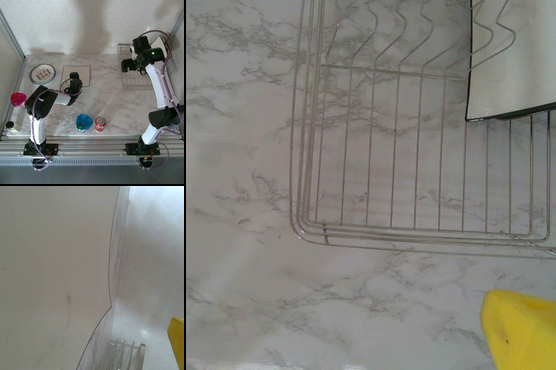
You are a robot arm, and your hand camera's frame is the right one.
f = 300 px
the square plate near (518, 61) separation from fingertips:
33.9 cm
